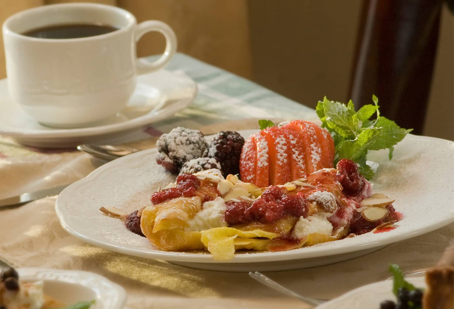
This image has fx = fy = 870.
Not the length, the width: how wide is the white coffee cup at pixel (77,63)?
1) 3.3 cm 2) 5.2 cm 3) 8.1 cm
3
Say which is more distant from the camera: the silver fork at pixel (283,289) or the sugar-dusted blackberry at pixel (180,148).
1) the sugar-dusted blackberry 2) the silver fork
1
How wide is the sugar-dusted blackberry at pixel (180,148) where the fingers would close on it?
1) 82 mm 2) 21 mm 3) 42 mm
2
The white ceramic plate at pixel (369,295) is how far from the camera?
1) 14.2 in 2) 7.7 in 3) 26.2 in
1
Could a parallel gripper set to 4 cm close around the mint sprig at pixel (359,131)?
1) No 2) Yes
1
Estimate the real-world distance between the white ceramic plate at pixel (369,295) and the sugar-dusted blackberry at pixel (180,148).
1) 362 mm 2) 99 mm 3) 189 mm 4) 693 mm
3
